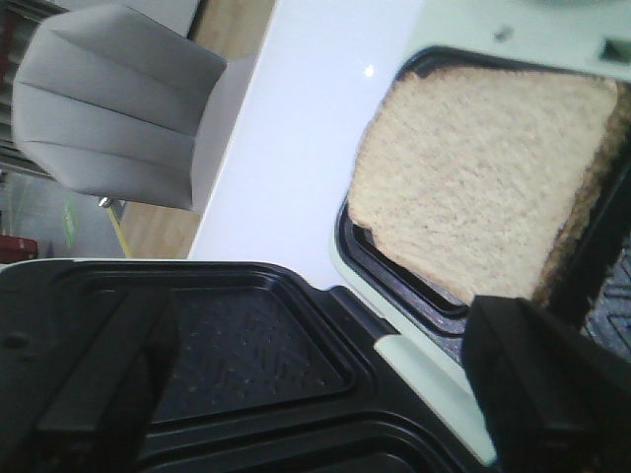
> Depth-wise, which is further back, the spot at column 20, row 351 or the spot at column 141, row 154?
the spot at column 141, row 154
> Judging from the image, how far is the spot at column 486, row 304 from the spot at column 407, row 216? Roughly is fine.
about 6 inches
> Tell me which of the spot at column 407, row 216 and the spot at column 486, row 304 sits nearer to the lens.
the spot at column 486, row 304
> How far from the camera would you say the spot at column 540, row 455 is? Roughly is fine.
about 3 inches
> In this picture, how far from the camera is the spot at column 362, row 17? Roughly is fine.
about 17 inches
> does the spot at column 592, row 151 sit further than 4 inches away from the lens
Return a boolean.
true
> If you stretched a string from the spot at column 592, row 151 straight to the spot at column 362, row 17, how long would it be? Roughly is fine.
about 12 inches
